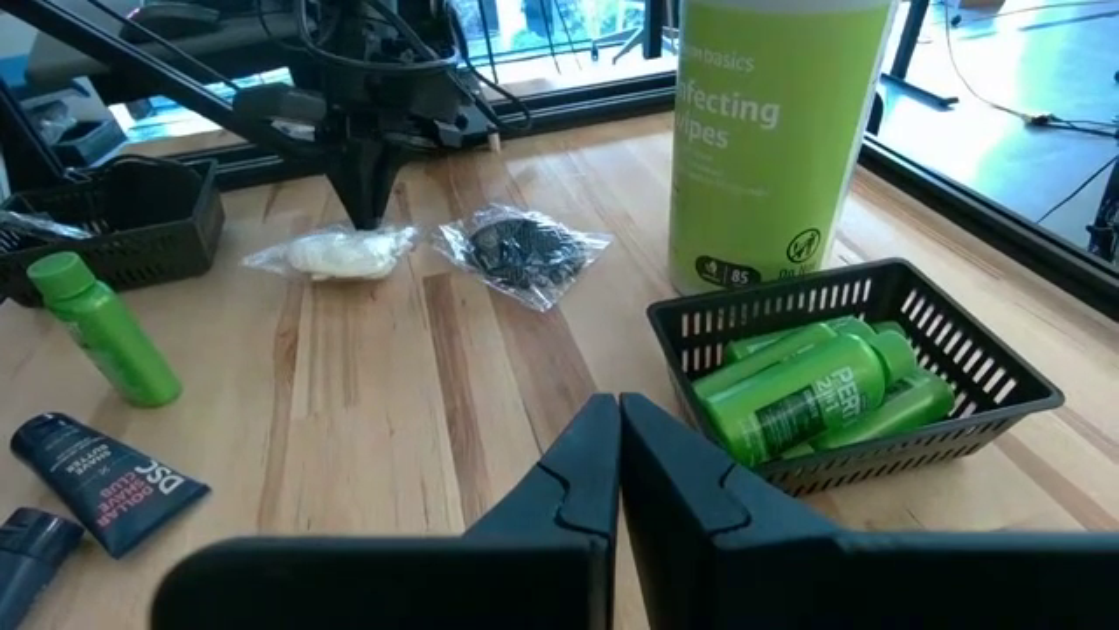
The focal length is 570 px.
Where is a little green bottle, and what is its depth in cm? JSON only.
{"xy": [83, 303], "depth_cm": 29.1}
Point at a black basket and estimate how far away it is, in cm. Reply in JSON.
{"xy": [880, 291], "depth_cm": 32.3}
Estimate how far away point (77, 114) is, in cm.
233.7
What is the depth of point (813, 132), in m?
0.282
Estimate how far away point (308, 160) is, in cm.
55.6
